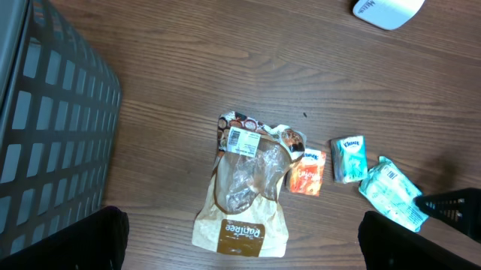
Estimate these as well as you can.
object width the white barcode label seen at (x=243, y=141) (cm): 4.8
